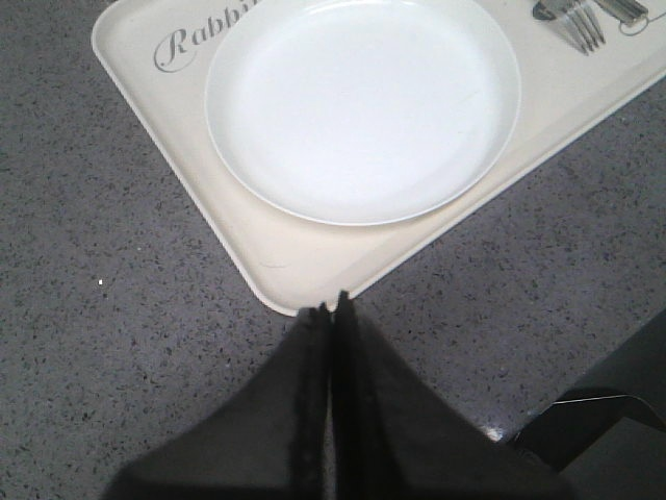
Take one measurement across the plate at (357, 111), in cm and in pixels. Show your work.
True span ≈ 18.0 cm
Opposite edges: (206, 112), (517, 112)
Apparent span = 517 − 206 = 311 px
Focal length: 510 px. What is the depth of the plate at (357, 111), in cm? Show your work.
Distance = focal length × true span ÷ apparent span = 510 × 18.0 ÷ 311 = 29.5 cm
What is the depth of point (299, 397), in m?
0.079
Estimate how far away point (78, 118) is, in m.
0.335
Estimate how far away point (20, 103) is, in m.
0.344
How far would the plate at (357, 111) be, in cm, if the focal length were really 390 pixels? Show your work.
Distance = focal length × true span ÷ apparent span = 390 × 18.0 ÷ 311 = 22.6 cm
